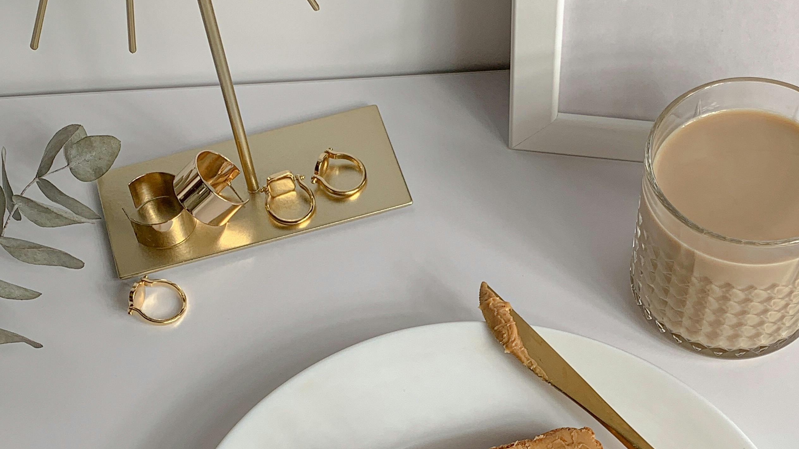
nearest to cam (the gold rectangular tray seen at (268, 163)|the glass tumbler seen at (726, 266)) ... glass tumbler
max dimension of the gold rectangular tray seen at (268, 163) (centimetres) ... 13
